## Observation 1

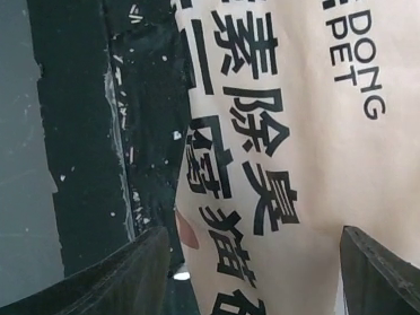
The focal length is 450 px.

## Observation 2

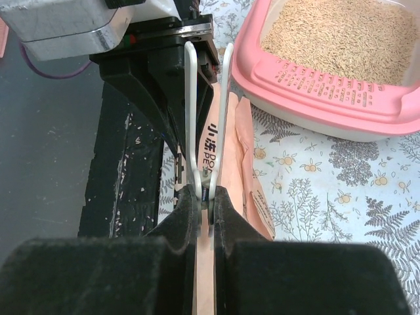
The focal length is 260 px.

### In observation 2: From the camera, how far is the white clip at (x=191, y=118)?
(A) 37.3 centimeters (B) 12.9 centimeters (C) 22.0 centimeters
B

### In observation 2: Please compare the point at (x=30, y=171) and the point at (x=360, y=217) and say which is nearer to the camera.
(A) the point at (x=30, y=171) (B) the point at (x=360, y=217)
B

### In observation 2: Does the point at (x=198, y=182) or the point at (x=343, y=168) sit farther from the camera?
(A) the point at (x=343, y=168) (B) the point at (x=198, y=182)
A

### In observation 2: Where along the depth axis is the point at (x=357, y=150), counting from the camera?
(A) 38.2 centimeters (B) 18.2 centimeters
A

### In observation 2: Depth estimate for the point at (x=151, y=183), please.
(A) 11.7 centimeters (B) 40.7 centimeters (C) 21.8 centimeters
B

